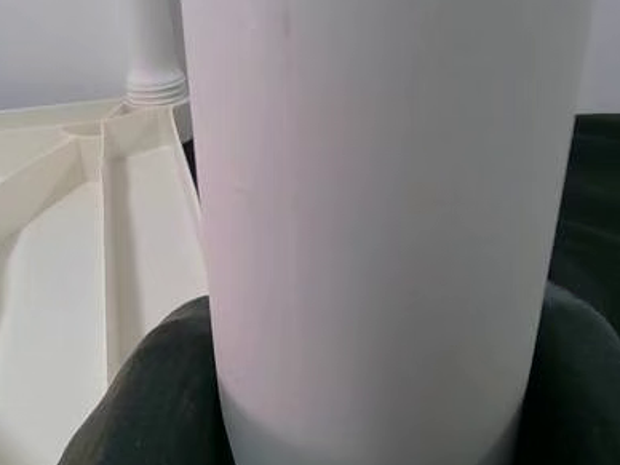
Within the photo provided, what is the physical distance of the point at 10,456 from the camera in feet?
0.724

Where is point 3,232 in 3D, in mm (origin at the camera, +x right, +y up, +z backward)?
(-168, 0, -350)

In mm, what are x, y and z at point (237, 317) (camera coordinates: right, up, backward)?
(-7, -8, -61)

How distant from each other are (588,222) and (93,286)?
0.273 m

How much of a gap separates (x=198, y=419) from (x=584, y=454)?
3.5 centimetres

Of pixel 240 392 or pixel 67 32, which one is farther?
pixel 67 32

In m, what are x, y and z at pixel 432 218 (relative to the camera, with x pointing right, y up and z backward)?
(0.010, 0.001, -0.054)

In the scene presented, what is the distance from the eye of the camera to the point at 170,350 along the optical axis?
67mm

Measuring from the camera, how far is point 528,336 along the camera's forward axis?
6.3 centimetres

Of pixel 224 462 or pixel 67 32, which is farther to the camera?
pixel 67 32

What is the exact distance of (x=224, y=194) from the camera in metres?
0.059

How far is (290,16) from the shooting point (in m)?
0.053

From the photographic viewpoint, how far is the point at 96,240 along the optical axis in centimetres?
35.8

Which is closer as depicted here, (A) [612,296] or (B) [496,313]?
(B) [496,313]

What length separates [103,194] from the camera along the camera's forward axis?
0.400 metres

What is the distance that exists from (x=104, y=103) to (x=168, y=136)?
2.48 inches

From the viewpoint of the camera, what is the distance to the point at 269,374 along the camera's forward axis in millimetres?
60

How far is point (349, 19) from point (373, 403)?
0.108ft

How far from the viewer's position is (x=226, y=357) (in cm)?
6.4

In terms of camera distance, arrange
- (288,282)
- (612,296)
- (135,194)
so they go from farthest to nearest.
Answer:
(135,194) → (612,296) → (288,282)

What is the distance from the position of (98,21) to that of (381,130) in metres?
0.502

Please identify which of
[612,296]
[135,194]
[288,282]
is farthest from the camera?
[135,194]
